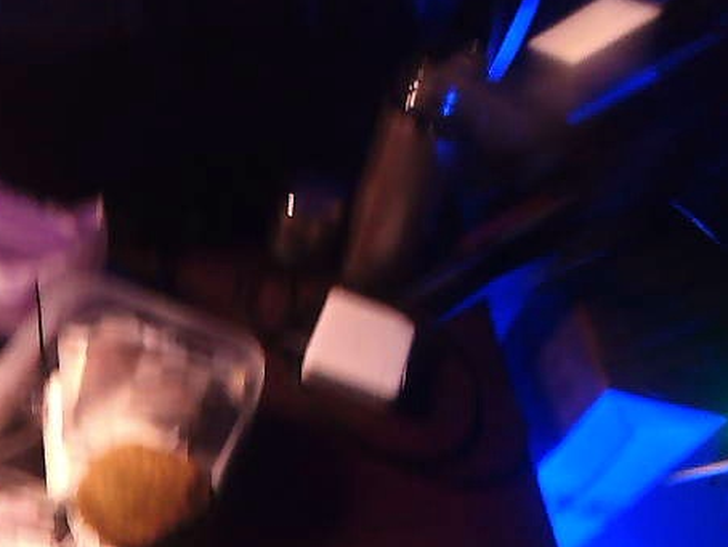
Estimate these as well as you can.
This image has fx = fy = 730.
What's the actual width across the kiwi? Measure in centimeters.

approx. 6 cm

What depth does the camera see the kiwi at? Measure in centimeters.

approx. 37 cm

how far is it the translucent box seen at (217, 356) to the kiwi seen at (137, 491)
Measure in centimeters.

approx. 11 cm

